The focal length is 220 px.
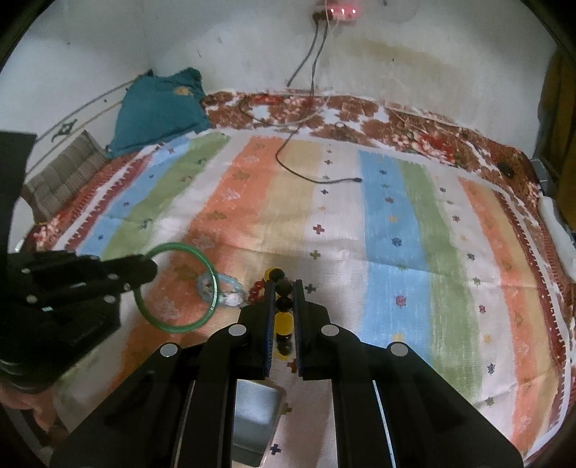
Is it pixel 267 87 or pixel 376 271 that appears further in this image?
pixel 267 87

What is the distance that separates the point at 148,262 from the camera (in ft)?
0.483

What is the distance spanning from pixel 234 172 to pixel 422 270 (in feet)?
1.437

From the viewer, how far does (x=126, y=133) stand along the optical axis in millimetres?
601

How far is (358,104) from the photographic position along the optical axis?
0.724 m

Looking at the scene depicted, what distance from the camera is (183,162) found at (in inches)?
21.16

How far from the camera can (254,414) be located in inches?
7.50

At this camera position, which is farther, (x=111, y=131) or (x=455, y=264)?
(x=111, y=131)

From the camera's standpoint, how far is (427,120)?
67.4 centimetres

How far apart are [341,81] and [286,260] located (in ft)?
2.656

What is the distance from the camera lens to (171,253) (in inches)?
13.38

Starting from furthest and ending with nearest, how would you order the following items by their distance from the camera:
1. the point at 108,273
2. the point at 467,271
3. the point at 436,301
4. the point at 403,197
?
the point at 403,197
the point at 467,271
the point at 436,301
the point at 108,273

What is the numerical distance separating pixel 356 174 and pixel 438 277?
11.71 inches

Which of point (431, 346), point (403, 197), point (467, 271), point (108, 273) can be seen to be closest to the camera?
point (108, 273)

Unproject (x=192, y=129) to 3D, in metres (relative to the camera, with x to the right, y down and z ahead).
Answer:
(-0.328, -0.368, 0.656)

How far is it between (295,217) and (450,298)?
0.310 metres

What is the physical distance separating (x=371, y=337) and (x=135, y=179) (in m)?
0.661

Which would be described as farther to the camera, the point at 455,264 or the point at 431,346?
the point at 455,264

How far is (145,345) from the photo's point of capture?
22.9 centimetres

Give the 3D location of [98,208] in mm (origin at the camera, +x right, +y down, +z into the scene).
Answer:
(-496, -70, 420)

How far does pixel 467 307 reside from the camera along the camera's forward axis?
0.881 feet

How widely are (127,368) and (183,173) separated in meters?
0.453

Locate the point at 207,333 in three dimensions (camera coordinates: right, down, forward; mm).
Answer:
(-105, 128, 256)
